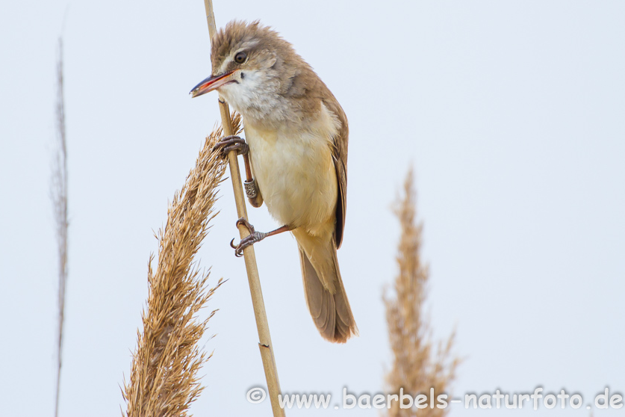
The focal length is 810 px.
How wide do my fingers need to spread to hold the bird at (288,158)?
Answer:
53 mm or so.
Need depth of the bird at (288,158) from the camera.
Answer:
I'd say 393 mm.
